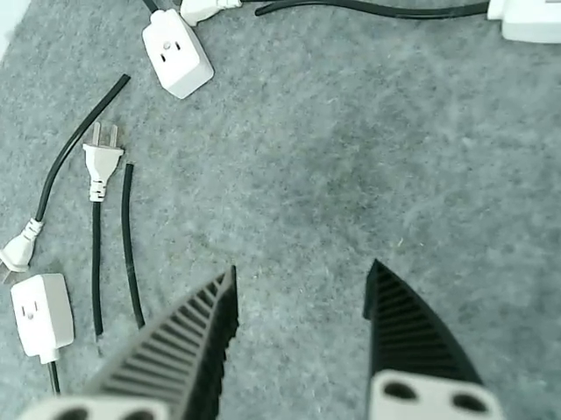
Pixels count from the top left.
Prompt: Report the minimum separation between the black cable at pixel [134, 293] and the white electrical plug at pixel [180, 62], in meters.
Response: 0.06 m.

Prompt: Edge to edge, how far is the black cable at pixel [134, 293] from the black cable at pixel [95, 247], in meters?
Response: 0.02 m.

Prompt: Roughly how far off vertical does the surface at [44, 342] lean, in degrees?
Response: 74 degrees.

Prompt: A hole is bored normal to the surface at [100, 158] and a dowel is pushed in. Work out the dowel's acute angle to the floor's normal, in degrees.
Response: 77 degrees.

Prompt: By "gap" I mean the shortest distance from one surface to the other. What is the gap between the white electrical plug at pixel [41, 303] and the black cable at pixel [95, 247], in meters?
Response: 0.02 m.

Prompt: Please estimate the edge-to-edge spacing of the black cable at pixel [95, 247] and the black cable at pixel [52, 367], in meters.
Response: 0.04 m.

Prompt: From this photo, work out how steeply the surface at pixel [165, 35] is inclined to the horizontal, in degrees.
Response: 3 degrees.

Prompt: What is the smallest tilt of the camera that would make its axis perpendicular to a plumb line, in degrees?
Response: 66 degrees.

